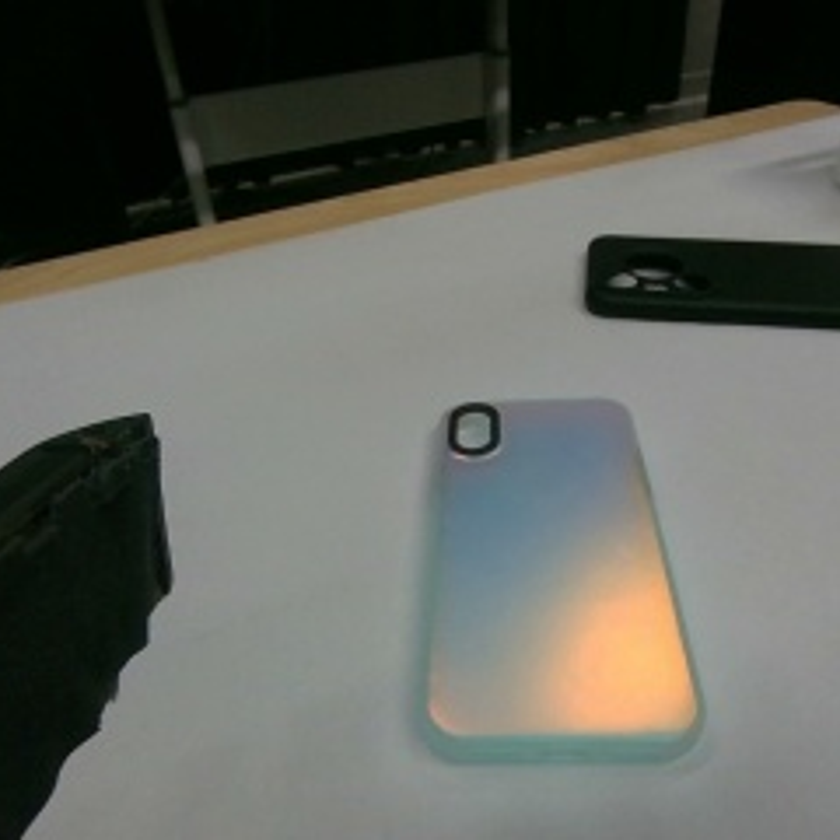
Prompt: Suppose a lens blur is added that grows stronger with distance from the camera. Which of the pastel blue-to-pink phone at <558, 684> or the black phone at <719, 281> would be more blurred?
Response: the black phone

Prompt: Sliding a ruler held flat across the picture from its bottom edge upward, which of the black phone at <719, 281> or the pastel blue-to-pink phone at <558, 684> does the ruler reach first?
Response: the pastel blue-to-pink phone

Prompt: If columns are counted from the image's right edge, is the pastel blue-to-pink phone at <558, 684>'s column number minus the black phone at <719, 281>'s positive or negative?
Response: positive

Prompt: If pixel rows were numbered from the bottom of the photo upward, which of the black phone at <719, 281> or the pastel blue-to-pink phone at <558, 684> would sit on a higher-numbered row?
Response: the black phone

Prompt: Suppose a cable pulls the pastel blue-to-pink phone at <558, 684> and the black phone at <719, 281> toward the lens at the same speed. Does the black phone at <719, 281> arrive first?
Response: no

Prompt: Once the picture is given a quarter turn to the right, is the black phone at <719, 281> positioned lower or higher than the pastel blue-to-pink phone at <558, 684>?
Response: lower

